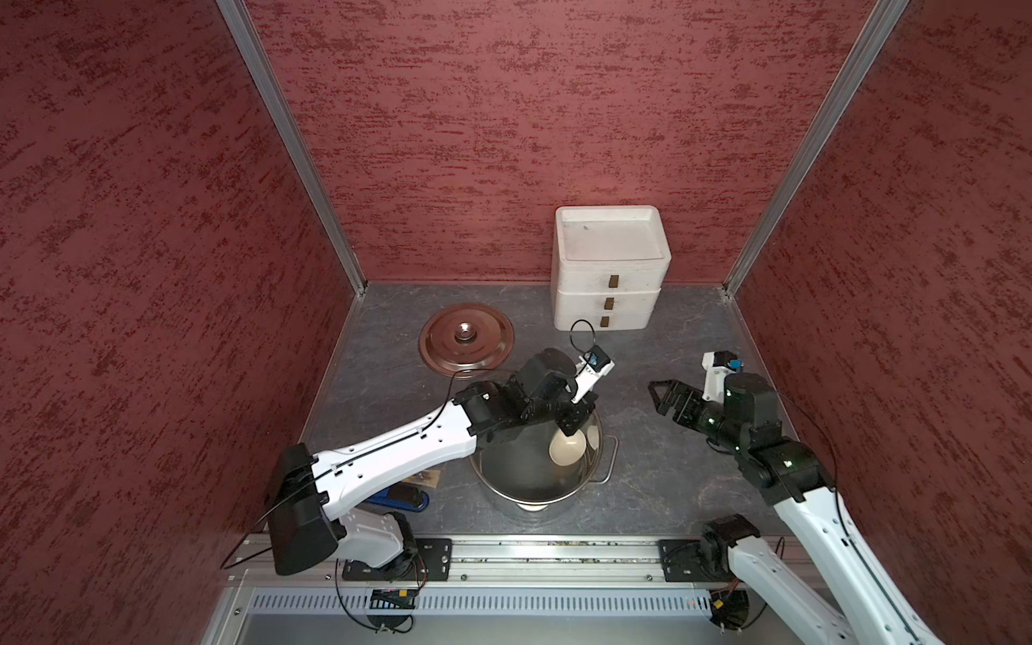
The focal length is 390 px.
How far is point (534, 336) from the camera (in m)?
1.11
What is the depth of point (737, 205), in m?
1.05
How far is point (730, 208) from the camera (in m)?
1.06
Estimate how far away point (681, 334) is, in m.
1.12
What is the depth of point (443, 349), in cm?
105.7
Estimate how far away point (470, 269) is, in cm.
123.6
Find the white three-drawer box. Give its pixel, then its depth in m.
(610, 265), 0.935 m
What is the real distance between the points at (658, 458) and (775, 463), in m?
0.41
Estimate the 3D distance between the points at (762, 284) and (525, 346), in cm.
71.4
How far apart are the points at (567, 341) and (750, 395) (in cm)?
59.6
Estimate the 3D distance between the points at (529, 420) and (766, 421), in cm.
33.0
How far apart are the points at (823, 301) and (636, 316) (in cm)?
42.5
